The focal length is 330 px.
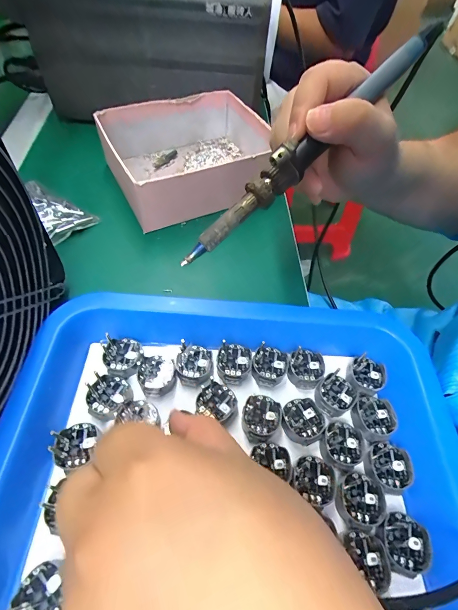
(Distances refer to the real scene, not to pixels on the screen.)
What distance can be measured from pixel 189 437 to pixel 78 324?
121 millimetres

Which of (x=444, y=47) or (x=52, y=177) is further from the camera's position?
(x=444, y=47)

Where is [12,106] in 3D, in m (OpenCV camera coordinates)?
(-0.315, -0.289, 0.474)

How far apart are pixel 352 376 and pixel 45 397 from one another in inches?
8.44

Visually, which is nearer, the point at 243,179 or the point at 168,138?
the point at 243,179

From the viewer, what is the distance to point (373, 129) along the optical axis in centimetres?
19.3

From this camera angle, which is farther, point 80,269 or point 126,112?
point 126,112

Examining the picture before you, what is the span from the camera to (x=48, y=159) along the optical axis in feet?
1.22

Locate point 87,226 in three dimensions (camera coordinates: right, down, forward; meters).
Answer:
(-0.137, -0.076, 0.315)

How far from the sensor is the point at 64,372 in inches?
9.00

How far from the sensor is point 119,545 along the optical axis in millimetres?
91

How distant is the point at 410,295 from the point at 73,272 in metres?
1.09

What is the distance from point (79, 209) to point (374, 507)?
0.34m

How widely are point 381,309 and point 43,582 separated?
0.43 metres

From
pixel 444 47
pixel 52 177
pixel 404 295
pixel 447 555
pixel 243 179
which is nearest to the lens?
pixel 447 555

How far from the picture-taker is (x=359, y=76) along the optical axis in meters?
0.21

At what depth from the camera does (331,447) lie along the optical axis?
207 millimetres

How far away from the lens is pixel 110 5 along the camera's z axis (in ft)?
1.11

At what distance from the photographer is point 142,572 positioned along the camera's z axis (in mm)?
90

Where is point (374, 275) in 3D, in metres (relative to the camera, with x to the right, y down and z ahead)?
(0.518, -0.106, 1.164)

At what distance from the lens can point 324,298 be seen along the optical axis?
0.49 meters

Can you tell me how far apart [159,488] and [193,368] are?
13.4 centimetres

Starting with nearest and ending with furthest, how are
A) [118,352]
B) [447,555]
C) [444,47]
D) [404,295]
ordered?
1. [447,555]
2. [118,352]
3. [404,295]
4. [444,47]
